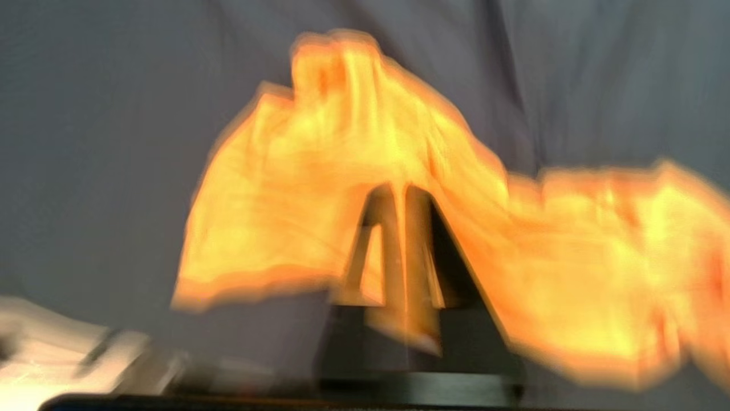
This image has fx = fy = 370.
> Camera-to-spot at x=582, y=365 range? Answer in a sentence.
Judging by eye, the spot at x=582, y=365 is 13.1 inches from the camera.
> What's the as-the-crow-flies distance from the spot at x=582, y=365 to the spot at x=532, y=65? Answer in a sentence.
The actual distance between the spot at x=582, y=365 and the spot at x=532, y=65 is close to 11.2 inches.
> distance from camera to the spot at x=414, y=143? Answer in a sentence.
In camera coordinates, the spot at x=414, y=143 has a depth of 12.8 inches.
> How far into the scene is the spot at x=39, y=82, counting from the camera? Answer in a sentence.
The z-distance from the camera to the spot at x=39, y=82 is 13.6 inches.
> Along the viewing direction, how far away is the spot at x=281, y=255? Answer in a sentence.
The distance between the lens and the spot at x=281, y=255 is 12.5 inches.
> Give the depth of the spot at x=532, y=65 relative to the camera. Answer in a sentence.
The spot at x=532, y=65 lies at roughly 13.9 inches from the camera.
